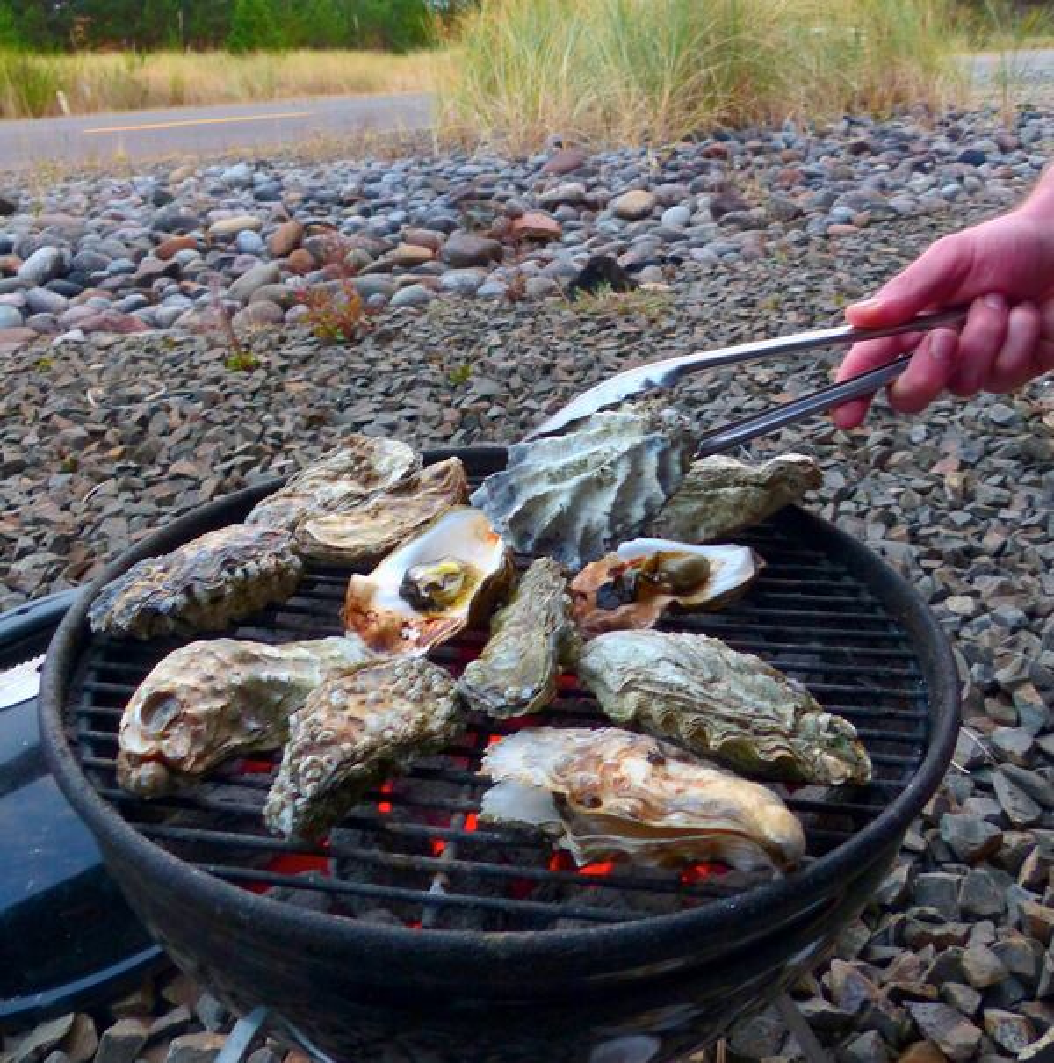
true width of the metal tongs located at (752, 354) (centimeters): 4.6
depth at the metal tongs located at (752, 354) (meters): 0.873
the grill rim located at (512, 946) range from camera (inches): 23.9
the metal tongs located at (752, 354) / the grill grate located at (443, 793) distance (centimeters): 27.7
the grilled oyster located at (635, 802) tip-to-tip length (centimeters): 12.3
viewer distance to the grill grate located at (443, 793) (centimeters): 74.7
